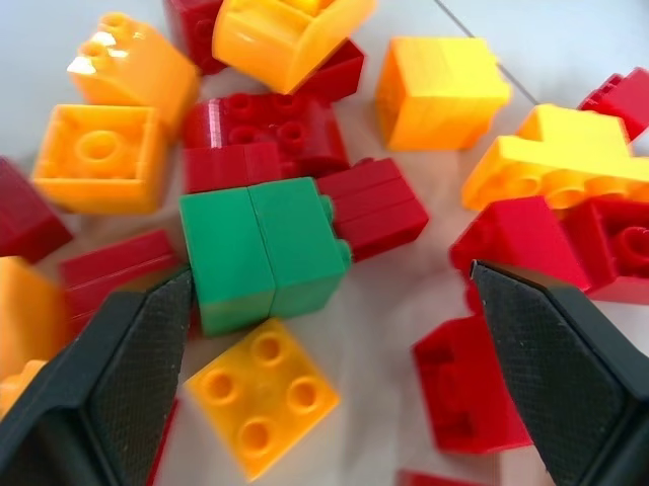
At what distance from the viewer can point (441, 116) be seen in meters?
0.138

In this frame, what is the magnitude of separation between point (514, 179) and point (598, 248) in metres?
0.031

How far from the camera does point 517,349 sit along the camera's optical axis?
0.270 ft

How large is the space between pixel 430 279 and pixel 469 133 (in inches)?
2.33

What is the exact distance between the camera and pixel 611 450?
0.061 meters

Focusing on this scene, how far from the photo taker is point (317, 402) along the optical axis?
0.096 m

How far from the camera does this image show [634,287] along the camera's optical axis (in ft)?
0.376

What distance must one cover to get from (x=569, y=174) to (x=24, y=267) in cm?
15.1

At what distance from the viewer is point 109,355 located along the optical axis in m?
0.061

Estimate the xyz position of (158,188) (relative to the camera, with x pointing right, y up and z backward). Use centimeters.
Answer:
(-5.0, 1.7, -12.4)

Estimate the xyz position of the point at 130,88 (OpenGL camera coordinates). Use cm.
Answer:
(-5.6, 4.6, -11.8)

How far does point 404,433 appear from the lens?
0.356ft

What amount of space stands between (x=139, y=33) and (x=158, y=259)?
0.074 metres

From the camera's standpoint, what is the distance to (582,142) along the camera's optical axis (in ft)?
0.409

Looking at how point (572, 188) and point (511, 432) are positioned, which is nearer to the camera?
point (511, 432)

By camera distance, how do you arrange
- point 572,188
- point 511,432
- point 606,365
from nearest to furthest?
point 606,365 → point 511,432 → point 572,188

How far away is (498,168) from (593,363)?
2.90 inches

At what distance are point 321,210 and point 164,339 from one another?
1.97 inches

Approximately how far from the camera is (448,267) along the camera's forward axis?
0.130 metres

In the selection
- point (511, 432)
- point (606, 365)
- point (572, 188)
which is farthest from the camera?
point (572, 188)

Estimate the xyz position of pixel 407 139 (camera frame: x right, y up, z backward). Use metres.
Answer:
(0.032, 0.038, -0.147)

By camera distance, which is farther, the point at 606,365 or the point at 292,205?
the point at 292,205

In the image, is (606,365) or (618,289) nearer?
(606,365)
